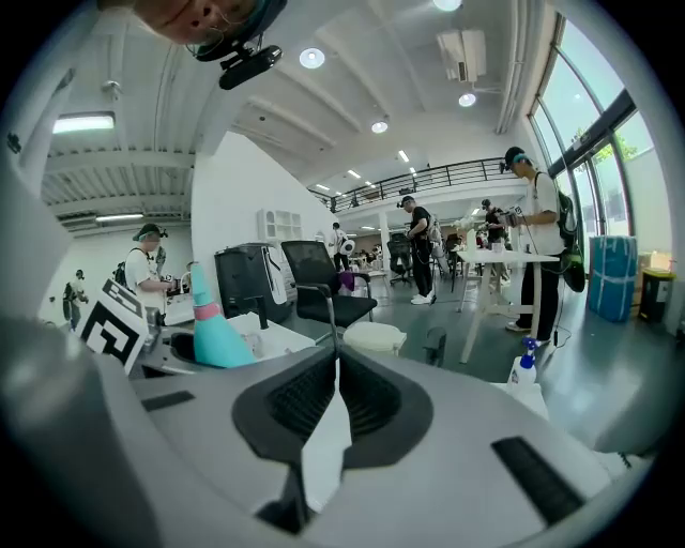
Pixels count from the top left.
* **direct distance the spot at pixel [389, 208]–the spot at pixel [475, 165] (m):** 3.2
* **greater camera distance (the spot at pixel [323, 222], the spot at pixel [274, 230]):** spot at pixel [323, 222]
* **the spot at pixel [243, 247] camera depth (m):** 1.6
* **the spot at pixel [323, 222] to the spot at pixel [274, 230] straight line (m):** 1.8
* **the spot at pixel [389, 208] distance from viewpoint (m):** 5.3
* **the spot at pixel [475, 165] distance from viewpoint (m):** 3.7
